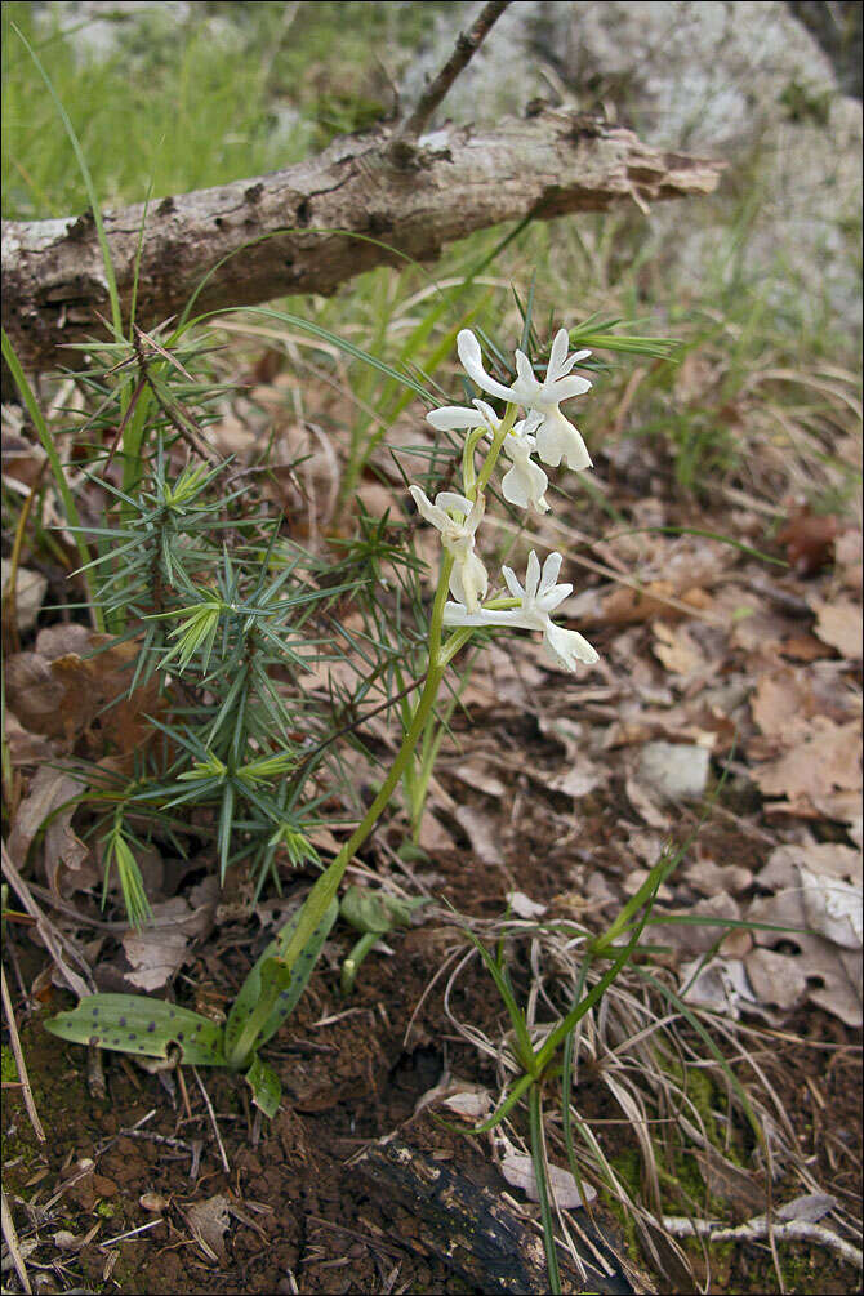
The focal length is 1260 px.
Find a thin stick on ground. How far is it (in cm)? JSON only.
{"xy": [213, 1122], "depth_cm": 46.7}
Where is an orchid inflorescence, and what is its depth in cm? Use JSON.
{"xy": [516, 491], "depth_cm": 35.5}
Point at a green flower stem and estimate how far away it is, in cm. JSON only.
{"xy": [364, 825], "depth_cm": 41.2}
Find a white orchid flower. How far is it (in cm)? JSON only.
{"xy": [533, 611], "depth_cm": 37.2}
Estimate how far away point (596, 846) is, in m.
0.640
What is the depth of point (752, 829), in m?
0.675
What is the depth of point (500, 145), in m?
0.583
